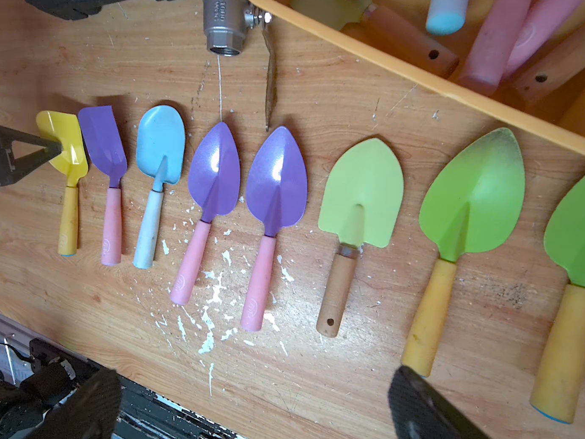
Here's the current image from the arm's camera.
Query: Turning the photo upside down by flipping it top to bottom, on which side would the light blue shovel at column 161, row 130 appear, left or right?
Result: Left.
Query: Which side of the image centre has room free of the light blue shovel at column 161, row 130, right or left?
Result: Right.
